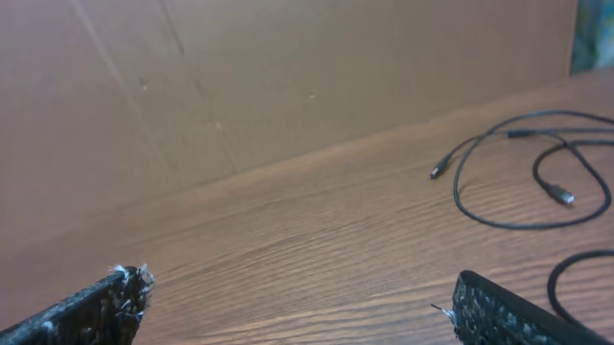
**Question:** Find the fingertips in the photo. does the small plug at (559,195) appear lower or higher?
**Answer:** higher

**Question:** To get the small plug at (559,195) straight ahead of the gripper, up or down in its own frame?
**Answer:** down

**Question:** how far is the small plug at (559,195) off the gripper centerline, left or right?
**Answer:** right: 0.264 m

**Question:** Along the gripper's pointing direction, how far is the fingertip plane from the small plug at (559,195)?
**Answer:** 0.211 m

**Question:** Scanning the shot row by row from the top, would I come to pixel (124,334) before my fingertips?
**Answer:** no

